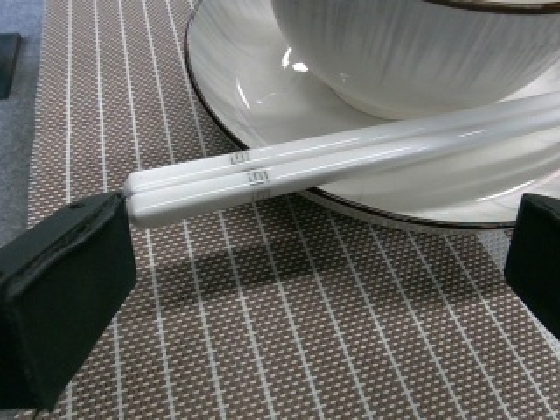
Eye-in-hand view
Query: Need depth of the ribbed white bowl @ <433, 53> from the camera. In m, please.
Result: 0.10
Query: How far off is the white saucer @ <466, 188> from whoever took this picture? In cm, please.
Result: 14
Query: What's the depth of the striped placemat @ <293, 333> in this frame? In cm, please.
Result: 11
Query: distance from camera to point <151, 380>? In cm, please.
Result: 11
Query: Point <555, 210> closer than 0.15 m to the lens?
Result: Yes
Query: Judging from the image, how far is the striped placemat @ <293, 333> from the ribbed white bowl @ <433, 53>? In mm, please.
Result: 88
